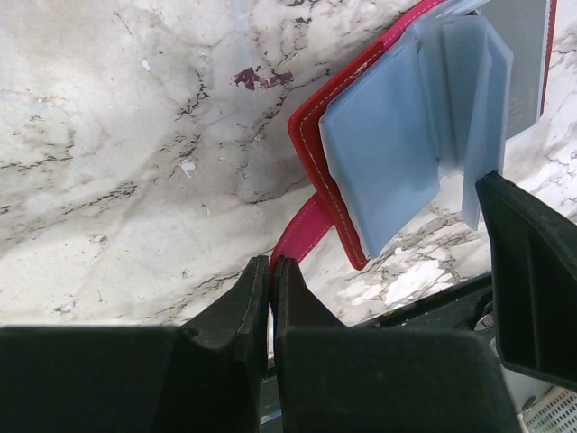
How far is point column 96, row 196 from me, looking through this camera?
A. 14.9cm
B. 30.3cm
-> A
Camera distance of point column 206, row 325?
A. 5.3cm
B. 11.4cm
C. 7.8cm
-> C
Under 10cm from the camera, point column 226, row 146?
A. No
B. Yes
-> A
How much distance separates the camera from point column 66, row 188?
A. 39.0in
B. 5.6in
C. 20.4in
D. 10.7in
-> B
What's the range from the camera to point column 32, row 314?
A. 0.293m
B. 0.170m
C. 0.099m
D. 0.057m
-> B
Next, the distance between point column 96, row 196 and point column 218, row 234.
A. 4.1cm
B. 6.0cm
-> B
